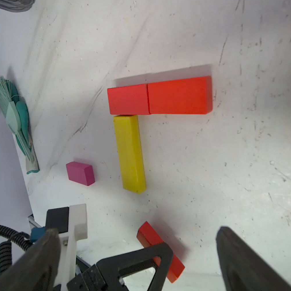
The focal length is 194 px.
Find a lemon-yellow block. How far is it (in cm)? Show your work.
Location: (130, 154)
Edges: (125, 115), (134, 192)
Apparent size = √((134 - 125)² + (192 - 115)²) = 78 px
Actual size ≈ 9.0 cm
Distance from the camera = focal length × actual size / apparent size = 194 × 9.0 / 78 = 22.4 cm
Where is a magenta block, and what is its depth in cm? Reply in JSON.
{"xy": [80, 173], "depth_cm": 31.9}
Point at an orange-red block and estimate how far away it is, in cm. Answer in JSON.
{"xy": [179, 95], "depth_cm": 17.3}
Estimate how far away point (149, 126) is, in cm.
22.2
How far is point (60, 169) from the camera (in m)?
0.403
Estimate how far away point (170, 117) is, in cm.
20.0
